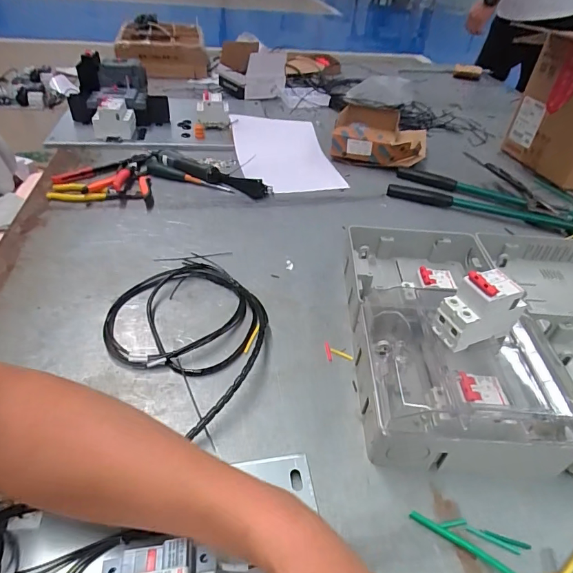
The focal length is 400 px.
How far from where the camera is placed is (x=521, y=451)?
16.60 inches

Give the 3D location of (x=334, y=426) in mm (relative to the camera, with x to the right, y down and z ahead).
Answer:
(52, 151, 436)

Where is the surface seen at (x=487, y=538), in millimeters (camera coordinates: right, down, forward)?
(178, 223, 358)

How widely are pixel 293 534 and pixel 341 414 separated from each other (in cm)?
21.5

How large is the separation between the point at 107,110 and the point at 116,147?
78 mm

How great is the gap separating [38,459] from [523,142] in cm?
114.6

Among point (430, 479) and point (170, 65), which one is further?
point (170, 65)

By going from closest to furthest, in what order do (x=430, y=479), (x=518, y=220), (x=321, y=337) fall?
(x=430, y=479) < (x=321, y=337) < (x=518, y=220)

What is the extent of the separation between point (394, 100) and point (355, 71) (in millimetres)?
304

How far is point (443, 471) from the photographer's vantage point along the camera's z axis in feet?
1.33

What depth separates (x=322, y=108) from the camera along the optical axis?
119.1 cm

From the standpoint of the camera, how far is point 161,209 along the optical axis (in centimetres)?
73.6

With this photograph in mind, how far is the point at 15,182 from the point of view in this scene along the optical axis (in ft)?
3.40

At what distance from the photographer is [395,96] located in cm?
125.4

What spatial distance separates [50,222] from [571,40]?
1088 millimetres

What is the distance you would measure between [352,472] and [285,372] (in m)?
0.14

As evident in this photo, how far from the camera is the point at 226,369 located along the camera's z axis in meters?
0.48

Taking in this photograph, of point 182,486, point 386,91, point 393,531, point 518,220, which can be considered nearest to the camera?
point 182,486

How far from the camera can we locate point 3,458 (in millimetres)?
278

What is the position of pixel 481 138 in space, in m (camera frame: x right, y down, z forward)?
(0.534, -0.404, 1.107)

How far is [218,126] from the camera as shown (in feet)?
3.12

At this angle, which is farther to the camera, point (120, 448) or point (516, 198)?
point (516, 198)

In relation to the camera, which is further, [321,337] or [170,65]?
[170,65]
